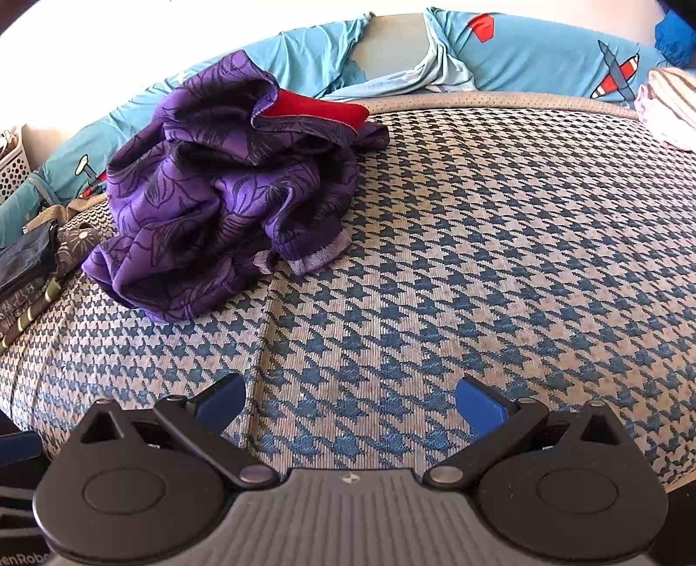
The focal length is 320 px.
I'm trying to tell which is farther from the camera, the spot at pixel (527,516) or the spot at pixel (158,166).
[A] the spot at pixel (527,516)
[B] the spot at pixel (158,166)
B
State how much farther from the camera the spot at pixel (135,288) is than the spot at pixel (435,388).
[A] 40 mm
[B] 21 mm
A
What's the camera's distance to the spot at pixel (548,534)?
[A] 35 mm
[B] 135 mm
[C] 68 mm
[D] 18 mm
A
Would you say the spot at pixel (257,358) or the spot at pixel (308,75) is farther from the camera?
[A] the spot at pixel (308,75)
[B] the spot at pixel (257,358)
A
